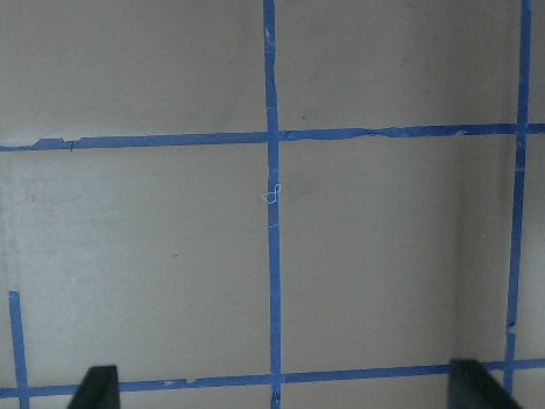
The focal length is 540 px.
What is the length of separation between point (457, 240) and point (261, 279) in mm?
193

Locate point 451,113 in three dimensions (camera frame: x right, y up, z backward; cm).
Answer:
(16.7, 8.5, -51.3)

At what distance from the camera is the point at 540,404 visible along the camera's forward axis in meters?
0.583

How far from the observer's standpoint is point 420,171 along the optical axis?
521 millimetres

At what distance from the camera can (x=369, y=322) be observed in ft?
1.785

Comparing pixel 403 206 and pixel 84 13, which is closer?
pixel 84 13

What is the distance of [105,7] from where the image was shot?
18.11 inches

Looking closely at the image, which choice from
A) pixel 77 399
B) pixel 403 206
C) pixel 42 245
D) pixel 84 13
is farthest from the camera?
pixel 403 206

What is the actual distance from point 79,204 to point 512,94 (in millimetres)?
416

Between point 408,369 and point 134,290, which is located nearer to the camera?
point 134,290

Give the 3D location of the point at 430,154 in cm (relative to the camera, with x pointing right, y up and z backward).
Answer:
(14.8, 4.7, -51.9)

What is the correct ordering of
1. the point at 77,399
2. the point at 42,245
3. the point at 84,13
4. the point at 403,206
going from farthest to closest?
1. the point at 403,206
2. the point at 42,245
3. the point at 84,13
4. the point at 77,399

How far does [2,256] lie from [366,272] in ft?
1.125

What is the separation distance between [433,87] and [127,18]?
28.5cm

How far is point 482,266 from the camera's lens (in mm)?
546

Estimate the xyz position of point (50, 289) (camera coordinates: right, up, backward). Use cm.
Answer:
(-20.8, -8.0, -50.1)

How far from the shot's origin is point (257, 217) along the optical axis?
1.678 feet

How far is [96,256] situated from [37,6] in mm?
230

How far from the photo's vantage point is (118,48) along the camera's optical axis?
18.42 inches

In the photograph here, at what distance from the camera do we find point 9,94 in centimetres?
46.4

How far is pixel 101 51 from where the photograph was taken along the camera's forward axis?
467 mm

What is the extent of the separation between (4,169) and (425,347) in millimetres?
438

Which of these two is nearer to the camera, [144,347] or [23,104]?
[23,104]
